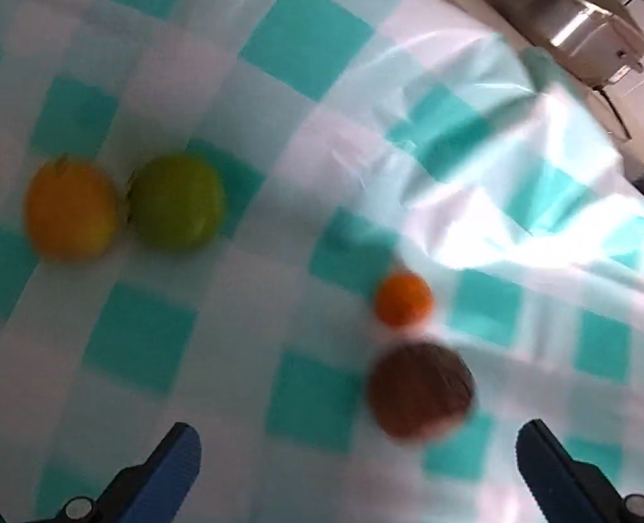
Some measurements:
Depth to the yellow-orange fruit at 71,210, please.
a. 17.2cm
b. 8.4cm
a
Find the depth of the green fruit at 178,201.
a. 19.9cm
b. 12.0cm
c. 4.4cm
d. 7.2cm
a
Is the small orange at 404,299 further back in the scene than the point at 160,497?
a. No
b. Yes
b
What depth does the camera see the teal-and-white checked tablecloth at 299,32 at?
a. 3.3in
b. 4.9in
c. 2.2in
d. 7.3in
d
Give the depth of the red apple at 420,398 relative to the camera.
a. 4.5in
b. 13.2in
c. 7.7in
c
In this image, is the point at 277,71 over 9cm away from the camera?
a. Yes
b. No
a
